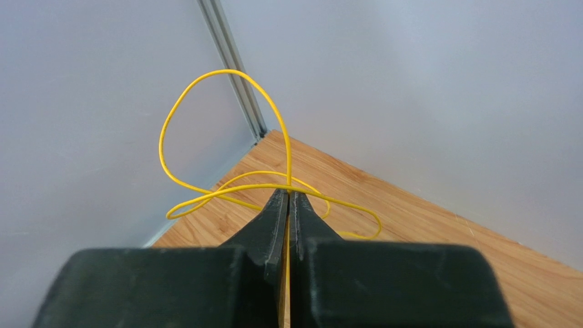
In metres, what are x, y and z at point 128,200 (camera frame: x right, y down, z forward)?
(-0.335, 0.078, 0.615)

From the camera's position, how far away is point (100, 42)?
0.467 m

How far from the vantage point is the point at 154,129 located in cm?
59.6

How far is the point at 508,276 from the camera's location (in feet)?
1.475

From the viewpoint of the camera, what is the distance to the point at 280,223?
0.099 m

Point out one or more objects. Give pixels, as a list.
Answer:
- yellow cable (205, 137)

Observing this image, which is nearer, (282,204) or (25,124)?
(282,204)

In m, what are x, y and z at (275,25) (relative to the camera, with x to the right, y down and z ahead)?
(-0.021, -0.235, 0.499)

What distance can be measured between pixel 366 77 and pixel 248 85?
0.334 meters

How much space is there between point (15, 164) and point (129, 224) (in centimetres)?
24.3

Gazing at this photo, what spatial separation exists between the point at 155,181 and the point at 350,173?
427 millimetres

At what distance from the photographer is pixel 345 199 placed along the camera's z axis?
600 mm

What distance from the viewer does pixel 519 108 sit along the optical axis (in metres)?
0.330

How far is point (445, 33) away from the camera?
328 millimetres

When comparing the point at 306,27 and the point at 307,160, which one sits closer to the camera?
the point at 306,27

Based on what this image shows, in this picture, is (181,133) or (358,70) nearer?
(358,70)

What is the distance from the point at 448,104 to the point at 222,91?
47.9cm

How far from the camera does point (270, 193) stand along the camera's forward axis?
0.651m
